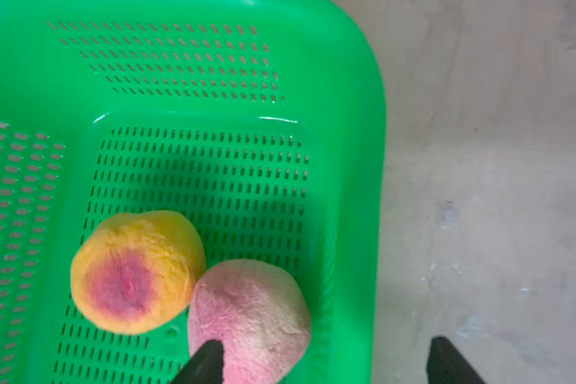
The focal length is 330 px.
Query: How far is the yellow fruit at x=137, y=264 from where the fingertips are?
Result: approximately 142 millimeters
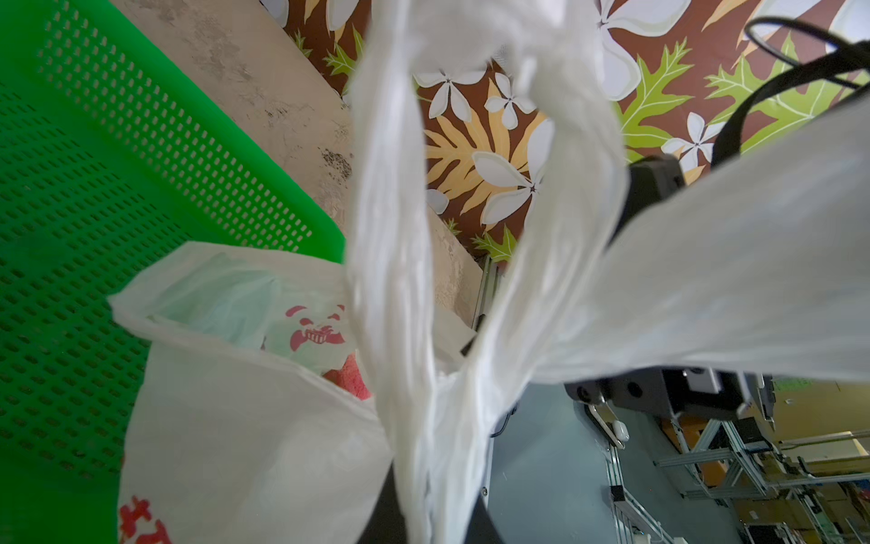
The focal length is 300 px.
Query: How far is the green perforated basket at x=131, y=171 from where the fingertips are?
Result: approximately 362 millimeters
